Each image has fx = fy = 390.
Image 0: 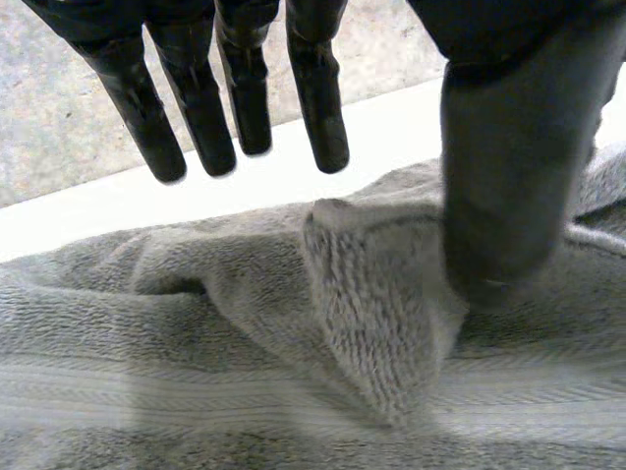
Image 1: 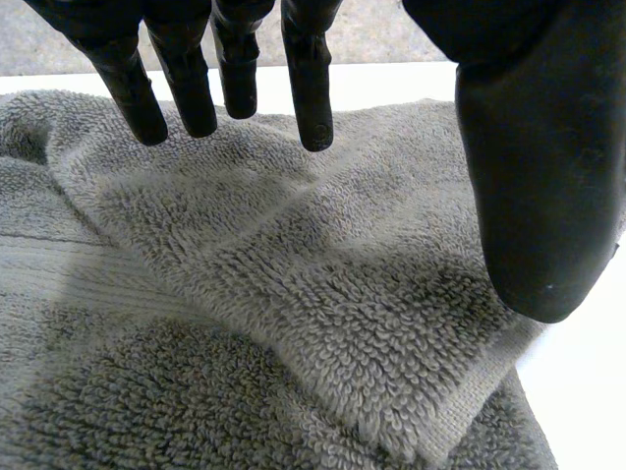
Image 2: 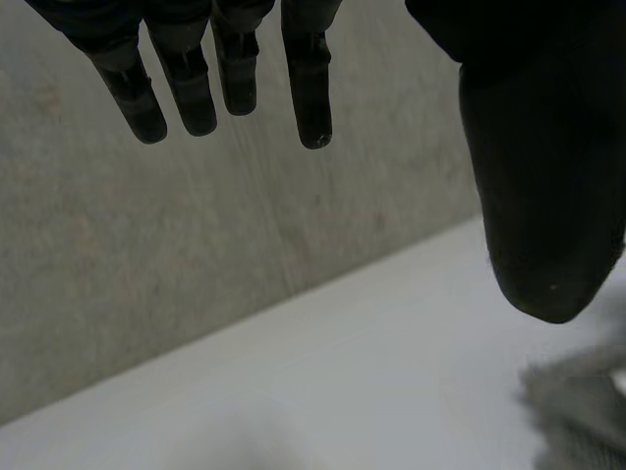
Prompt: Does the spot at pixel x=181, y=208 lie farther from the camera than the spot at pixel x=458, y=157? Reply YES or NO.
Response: NO.

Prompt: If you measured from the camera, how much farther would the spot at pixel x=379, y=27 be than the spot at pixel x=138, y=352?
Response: ~15.8 cm.

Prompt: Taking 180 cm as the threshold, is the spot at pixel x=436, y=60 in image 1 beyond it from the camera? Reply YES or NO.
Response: NO.

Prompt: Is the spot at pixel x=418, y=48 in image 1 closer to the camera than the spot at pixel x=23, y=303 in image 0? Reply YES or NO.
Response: NO.

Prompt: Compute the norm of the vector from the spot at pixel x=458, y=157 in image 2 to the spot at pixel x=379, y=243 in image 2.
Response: ~26.9 cm.

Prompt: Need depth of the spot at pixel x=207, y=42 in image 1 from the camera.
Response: ~62.3 cm.

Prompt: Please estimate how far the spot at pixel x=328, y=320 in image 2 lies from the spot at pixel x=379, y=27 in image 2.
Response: ~55.9 cm.

